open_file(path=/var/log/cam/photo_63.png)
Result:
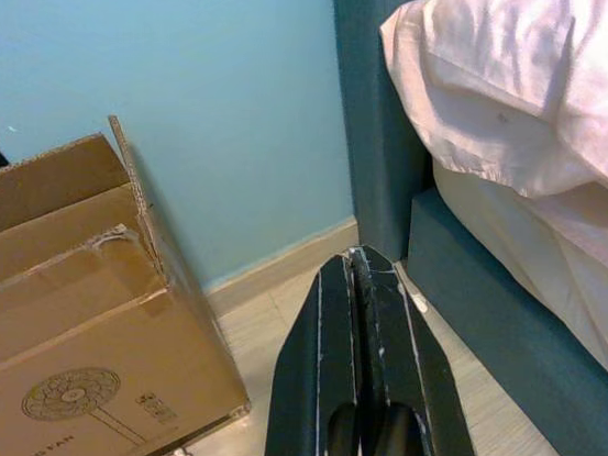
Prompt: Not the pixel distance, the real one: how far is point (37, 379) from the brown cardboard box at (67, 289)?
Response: 0.123 m.

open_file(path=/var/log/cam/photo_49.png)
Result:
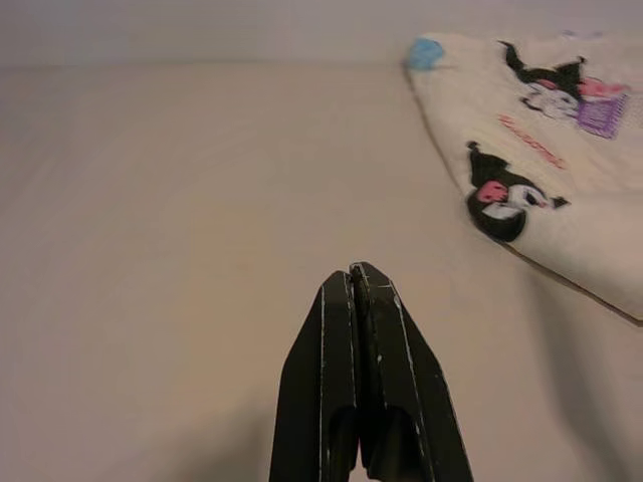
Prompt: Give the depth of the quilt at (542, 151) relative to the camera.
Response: 0.687 m.

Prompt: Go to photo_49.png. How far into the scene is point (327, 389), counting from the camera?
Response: 0.069 m.

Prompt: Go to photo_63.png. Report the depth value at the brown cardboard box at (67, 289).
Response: 0.372 m.

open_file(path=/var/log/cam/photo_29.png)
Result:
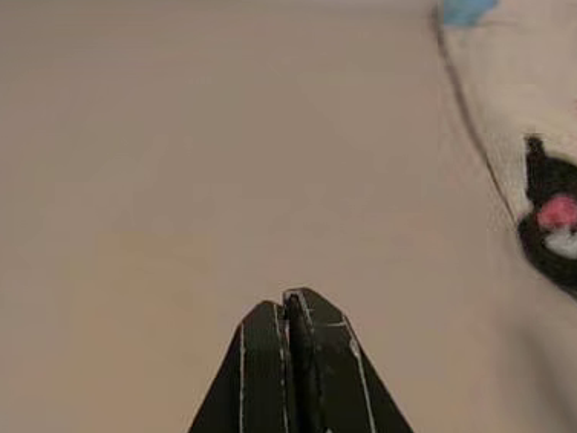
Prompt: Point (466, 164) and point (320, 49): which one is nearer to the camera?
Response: Point (466, 164).

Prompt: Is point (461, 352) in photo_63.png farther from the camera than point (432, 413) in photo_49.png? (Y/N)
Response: Y.

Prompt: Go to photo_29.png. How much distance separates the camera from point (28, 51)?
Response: 0.823 m.

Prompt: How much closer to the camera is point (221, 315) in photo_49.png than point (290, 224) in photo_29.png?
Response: 0.131 m.

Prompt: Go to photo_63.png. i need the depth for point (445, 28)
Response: 0.406 m.

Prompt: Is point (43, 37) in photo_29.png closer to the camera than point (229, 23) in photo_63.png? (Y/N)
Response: N.

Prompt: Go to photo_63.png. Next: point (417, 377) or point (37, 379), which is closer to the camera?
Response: Point (417, 377).

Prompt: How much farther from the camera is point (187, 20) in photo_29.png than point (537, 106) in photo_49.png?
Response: 0.126 m.

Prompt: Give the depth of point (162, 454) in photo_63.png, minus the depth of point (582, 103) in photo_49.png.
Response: -0.126 m.

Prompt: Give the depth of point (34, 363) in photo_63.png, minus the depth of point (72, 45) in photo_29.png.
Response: -0.421 m.

